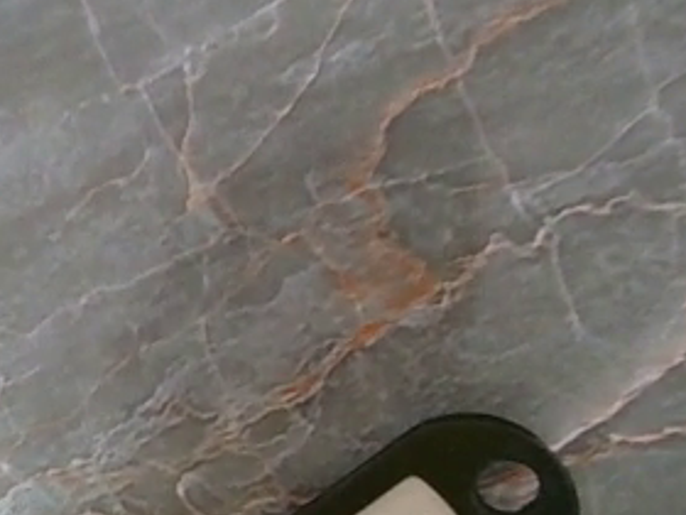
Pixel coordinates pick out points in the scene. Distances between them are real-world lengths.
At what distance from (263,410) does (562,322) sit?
3.5 centimetres

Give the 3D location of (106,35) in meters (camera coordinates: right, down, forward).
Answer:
(-0.027, -0.025, 0.108)

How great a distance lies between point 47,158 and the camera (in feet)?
0.356

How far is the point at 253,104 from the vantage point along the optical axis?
4.27 inches

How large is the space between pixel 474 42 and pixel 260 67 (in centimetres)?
2.3

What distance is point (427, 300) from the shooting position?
0.360ft

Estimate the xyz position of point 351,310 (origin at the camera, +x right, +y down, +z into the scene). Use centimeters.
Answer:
(0.1, 0.6, 11.0)

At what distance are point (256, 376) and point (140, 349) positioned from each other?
0.014m

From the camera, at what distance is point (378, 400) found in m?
0.110

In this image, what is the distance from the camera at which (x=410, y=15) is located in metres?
0.108

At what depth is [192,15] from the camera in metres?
0.108

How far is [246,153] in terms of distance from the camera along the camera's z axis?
109mm

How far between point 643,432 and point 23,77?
0.080 m

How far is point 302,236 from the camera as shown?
0.358ft

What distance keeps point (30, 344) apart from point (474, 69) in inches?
2.33

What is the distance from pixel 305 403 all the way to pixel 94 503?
28mm

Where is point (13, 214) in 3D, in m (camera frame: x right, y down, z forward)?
(-0.039, -0.005, 0.109)

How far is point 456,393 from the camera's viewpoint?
11.0 cm
